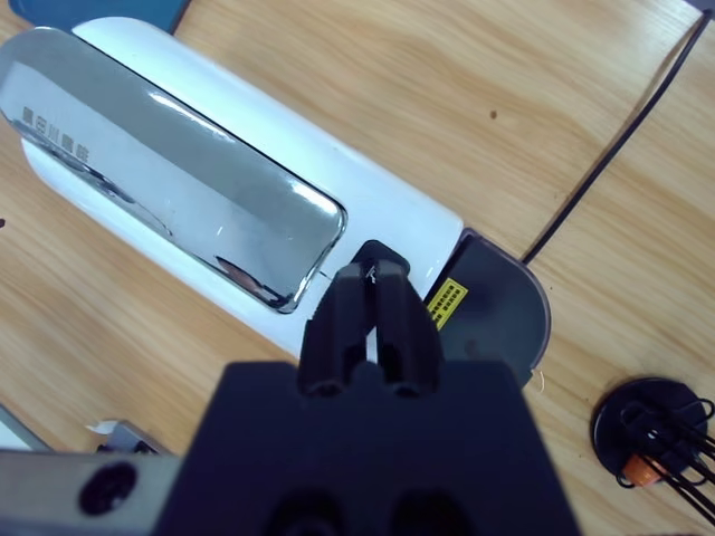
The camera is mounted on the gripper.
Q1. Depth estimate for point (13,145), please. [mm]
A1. 385

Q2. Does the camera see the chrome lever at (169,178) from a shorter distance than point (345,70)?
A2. yes

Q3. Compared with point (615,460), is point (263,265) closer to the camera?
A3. yes

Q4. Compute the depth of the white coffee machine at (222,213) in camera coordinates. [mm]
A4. 127

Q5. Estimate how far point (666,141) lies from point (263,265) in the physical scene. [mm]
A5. 385

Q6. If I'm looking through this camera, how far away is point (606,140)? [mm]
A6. 309

